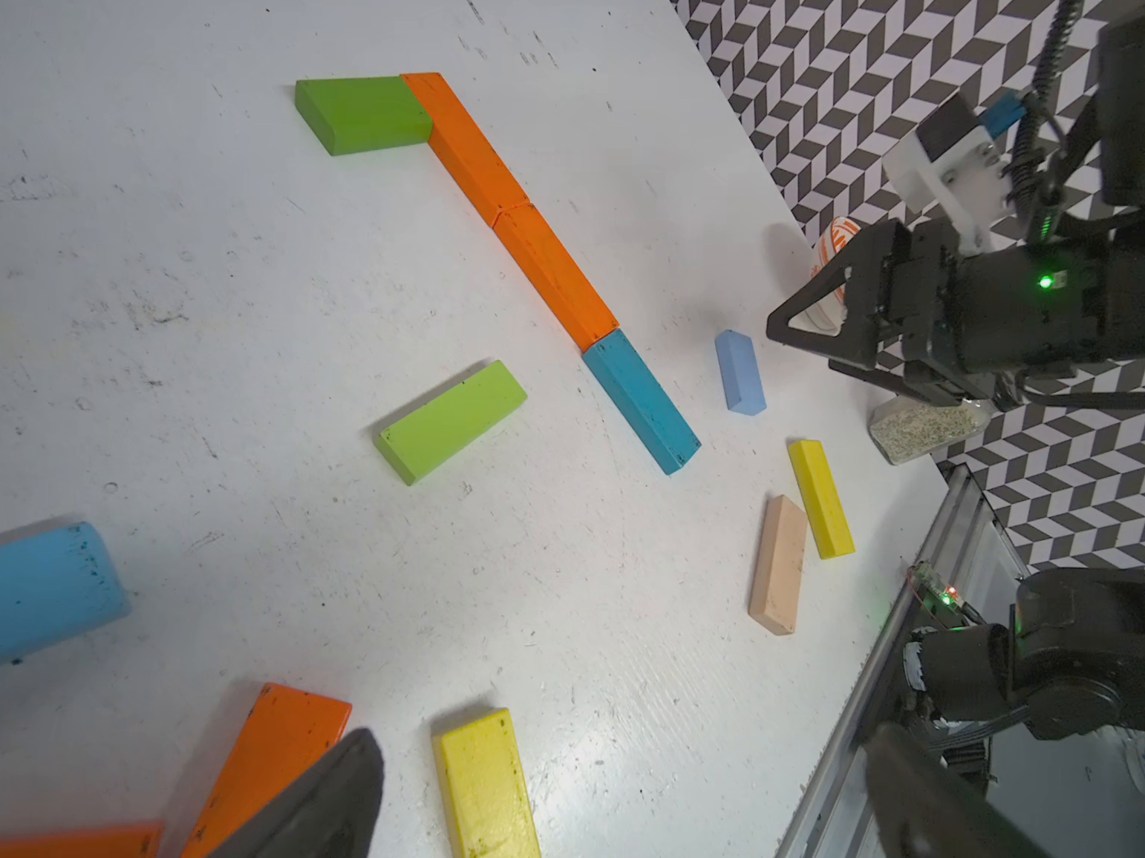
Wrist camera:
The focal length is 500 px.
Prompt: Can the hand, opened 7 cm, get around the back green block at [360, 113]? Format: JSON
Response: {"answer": true}

